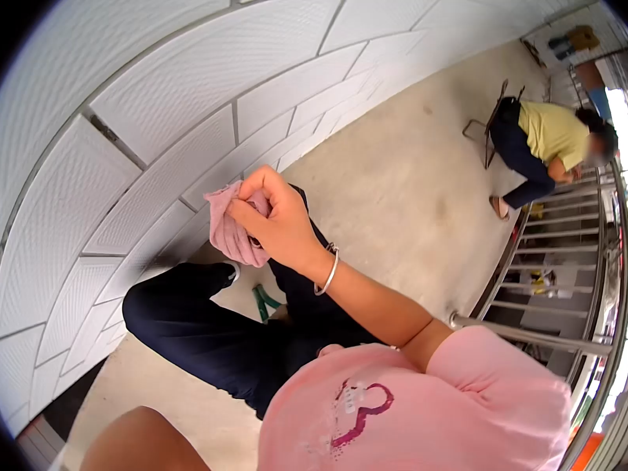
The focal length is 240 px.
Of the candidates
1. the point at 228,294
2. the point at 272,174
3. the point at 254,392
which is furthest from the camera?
the point at 228,294

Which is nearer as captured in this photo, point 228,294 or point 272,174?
point 272,174

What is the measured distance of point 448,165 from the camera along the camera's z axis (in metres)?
1.135

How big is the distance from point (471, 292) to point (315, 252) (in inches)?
49.53

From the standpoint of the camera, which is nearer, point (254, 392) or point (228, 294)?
point (254, 392)

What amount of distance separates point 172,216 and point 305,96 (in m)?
0.345

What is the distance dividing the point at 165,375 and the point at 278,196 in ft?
2.906

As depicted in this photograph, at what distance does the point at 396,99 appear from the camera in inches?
42.09

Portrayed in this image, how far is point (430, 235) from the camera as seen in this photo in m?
1.049

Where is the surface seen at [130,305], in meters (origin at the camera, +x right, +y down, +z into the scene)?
(-0.361, 0.127, 0.356)

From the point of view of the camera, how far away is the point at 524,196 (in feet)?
3.280

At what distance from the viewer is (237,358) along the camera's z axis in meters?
0.408

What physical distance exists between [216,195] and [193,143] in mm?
116

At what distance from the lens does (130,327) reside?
33.1cm

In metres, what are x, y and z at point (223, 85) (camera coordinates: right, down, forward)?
(-0.104, -0.168, 0.219)

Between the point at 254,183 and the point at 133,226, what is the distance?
22.6 centimetres

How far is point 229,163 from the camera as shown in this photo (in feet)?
1.421

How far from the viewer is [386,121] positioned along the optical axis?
1.044 meters

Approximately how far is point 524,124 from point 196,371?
1569 mm

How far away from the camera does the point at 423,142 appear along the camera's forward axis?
108.7 centimetres

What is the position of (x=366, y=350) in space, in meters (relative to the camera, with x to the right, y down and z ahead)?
(0.085, 0.190, 0.364)

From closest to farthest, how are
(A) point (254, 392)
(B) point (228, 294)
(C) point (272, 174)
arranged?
(C) point (272, 174) → (A) point (254, 392) → (B) point (228, 294)
